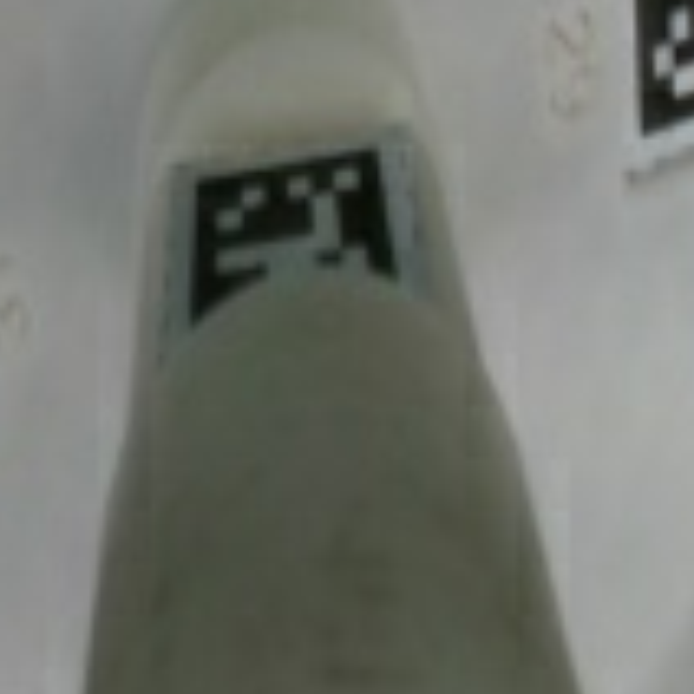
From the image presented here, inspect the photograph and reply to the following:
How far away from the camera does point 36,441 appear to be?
15.6 cm

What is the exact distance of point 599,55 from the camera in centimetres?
15.2

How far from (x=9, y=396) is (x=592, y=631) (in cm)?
9.7

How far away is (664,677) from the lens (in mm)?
179

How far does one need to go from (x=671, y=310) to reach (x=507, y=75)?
0.035 m

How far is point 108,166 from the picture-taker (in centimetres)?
14.7

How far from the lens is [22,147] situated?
14.5 cm

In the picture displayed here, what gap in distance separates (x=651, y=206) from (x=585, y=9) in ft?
0.069

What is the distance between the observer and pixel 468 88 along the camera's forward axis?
0.151 meters

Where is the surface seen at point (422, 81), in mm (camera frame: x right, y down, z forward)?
(11, -22, 150)

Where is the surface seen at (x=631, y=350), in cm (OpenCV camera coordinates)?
(4.4, 0.0, 16.5)

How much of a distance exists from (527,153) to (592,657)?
0.052 meters

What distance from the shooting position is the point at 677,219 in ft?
0.525

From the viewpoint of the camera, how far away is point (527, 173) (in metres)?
0.156

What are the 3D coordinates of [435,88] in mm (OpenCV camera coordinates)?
(13, -21, 151)

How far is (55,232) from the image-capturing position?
14.8 cm

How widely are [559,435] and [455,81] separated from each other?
0.038 meters
